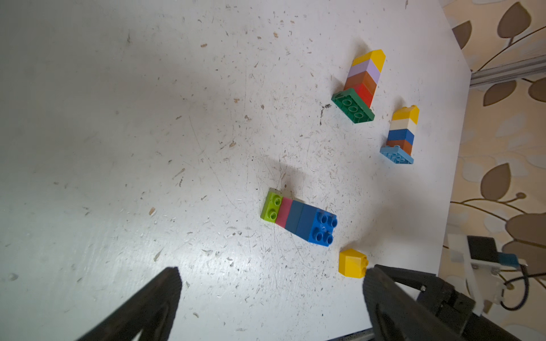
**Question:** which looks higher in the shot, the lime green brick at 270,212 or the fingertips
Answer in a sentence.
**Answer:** In the shot, the lime green brick at 270,212 appears higher than the fingertips.

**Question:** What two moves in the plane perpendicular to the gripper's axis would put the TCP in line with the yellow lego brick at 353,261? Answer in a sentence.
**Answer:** Shift 12.7 centimetres to the right and 16.2 centimetres down.

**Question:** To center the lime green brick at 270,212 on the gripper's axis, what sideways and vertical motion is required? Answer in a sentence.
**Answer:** The sideways and vertical offset from the gripper's axis to the lime green brick at 270,212 is 0.2 centimetres to the left and 5.1 centimetres down.

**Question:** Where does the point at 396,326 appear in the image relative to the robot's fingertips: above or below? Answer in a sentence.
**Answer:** The point at 396,326 appears below the robot's fingertips in the image.

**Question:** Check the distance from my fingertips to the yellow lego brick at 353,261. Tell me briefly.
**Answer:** 25.0 centimetres away.

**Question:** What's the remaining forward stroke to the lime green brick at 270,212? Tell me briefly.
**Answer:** 11.4 centimetres more.

